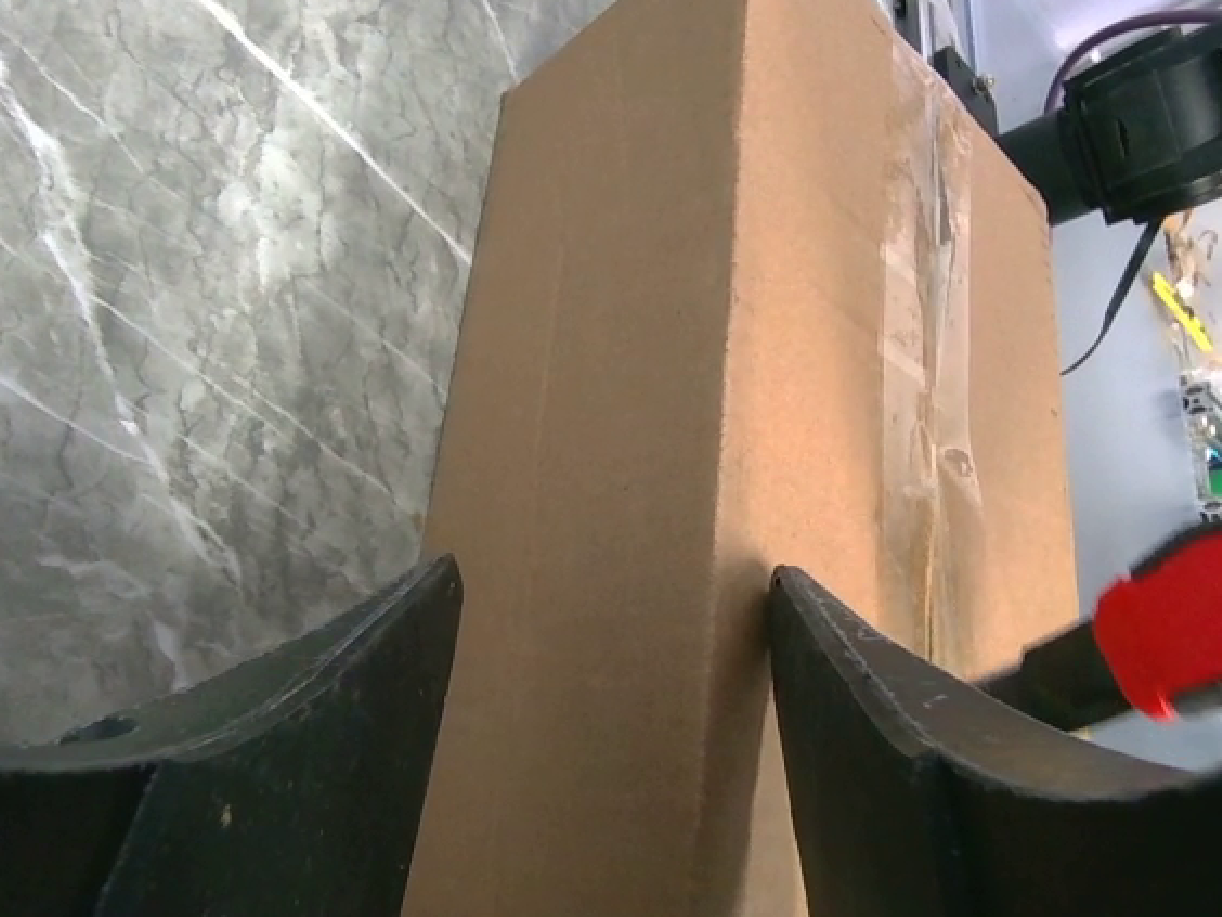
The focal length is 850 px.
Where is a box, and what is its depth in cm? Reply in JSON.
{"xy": [759, 347], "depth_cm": 16.4}
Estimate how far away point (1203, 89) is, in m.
0.404
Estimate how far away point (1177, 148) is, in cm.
41.4
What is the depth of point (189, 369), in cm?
18.8
